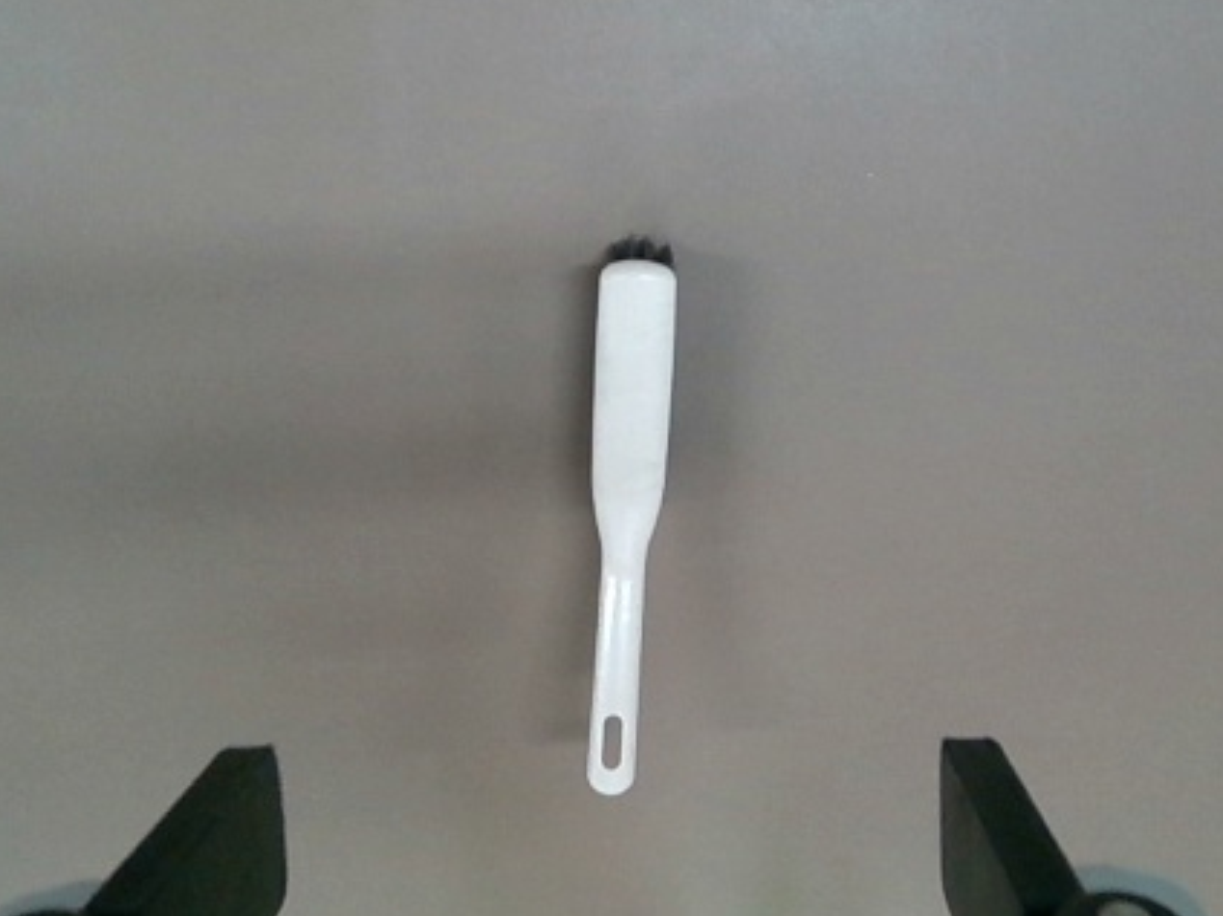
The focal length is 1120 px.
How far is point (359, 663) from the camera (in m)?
0.649
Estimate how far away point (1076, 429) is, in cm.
63.2
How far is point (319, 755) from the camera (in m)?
0.660
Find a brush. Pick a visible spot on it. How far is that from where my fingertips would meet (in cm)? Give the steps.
Where the fingertips would meet: at (612, 761), depth ≈ 16.4 cm
Brush: at (637, 290), depth ≈ 56.0 cm
Forward = object depth - fingertip depth = 56.0 - 16.4 = 39.6 cm
Right of the fingertips ≈ -1.4 cm
Down from the fingertips ≈ -9.2 cm
Total distance = √(forward² + right² + down²) = √(39.6² + (-1.4)² + (-9.2)²) = 40.7 cm
